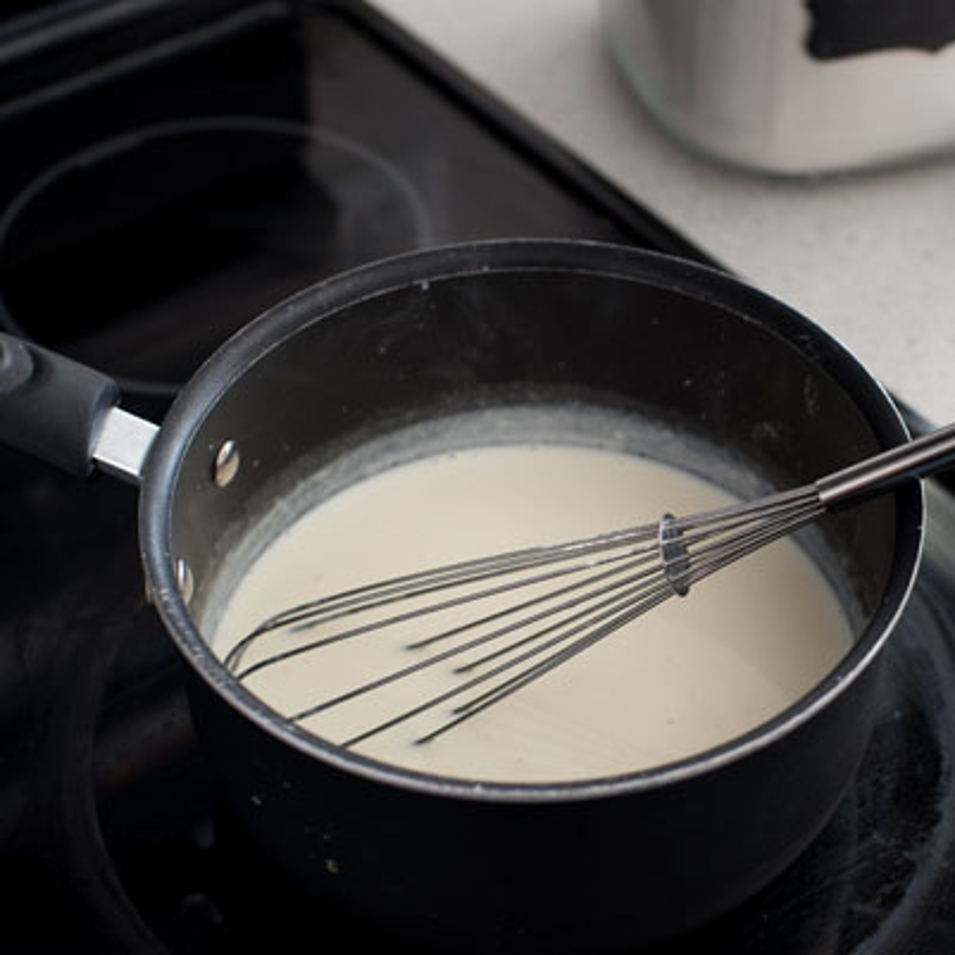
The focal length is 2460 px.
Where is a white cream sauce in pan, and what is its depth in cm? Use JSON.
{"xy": [587, 696], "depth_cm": 64.0}
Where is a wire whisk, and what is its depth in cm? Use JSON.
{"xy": [596, 582], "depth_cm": 64.1}
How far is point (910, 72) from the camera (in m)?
0.790
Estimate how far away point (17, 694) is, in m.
0.652
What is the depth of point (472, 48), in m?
0.880
